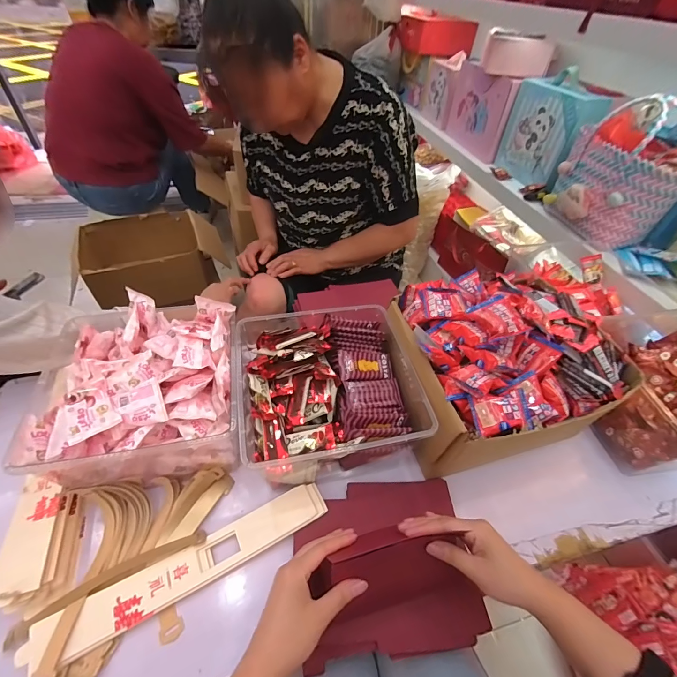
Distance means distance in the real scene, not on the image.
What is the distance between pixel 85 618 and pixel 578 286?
1069 millimetres

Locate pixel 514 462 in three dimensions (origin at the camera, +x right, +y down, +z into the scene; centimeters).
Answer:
(29.5, 20.8, 56.4)

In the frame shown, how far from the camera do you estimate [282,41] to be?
1.977 feet

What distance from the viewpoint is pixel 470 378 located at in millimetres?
424

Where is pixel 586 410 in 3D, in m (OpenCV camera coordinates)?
(0.337, 0.098, 0.457)

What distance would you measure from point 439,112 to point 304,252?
108.2 cm

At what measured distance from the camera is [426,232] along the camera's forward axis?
1521mm

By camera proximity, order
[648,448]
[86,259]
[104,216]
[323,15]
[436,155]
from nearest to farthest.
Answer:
[648,448], [86,259], [104,216], [436,155], [323,15]

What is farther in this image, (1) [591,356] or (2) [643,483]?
(2) [643,483]

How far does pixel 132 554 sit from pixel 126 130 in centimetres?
138.8

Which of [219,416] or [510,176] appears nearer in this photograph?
[219,416]

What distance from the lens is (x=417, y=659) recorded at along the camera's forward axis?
0.406 meters

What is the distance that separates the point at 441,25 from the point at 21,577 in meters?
2.062

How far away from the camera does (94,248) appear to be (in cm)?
104.2

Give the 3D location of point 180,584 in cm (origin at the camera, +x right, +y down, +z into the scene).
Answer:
(-19.7, 30.7, 42.0)

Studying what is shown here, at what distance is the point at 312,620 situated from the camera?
13.19 inches

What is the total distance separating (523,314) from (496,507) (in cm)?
29.7

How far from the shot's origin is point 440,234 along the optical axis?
156.5 cm

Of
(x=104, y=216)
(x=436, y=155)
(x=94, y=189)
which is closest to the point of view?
(x=94, y=189)

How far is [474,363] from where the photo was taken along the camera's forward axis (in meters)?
0.447

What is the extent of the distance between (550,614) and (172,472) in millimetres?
481

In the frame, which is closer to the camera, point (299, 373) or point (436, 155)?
point (299, 373)

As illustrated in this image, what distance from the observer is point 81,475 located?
17.08 inches
